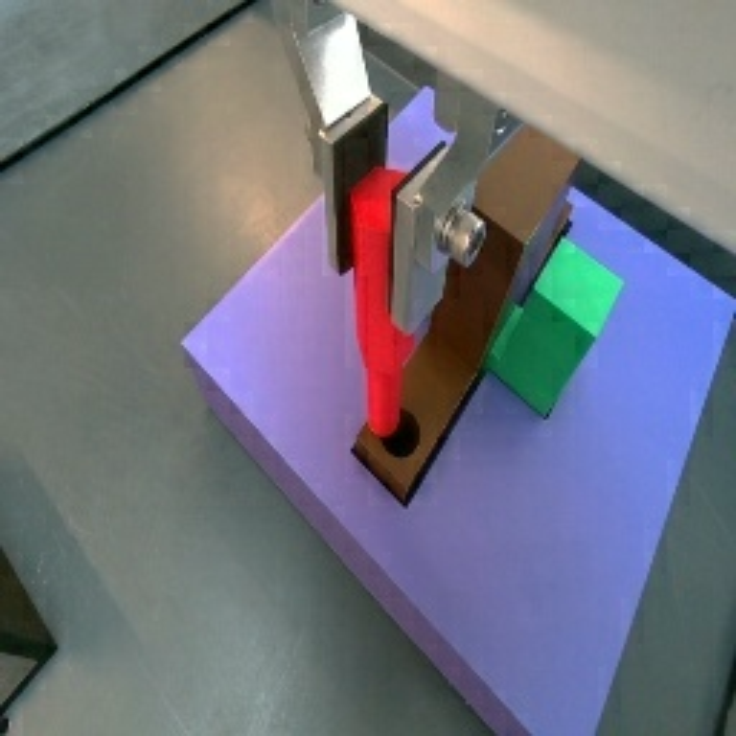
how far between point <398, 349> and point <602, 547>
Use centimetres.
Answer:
The distance is about 12.3 centimetres.
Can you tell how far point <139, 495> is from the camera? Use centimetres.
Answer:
It's about 25.7 centimetres away.
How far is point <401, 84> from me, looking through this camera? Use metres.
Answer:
Roughly 0.417 metres.
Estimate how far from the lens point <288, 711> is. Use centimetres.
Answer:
About 22.0 centimetres from the camera.
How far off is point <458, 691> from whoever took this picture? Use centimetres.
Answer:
Estimated at 22.6 centimetres.
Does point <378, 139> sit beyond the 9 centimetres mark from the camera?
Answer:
Yes.
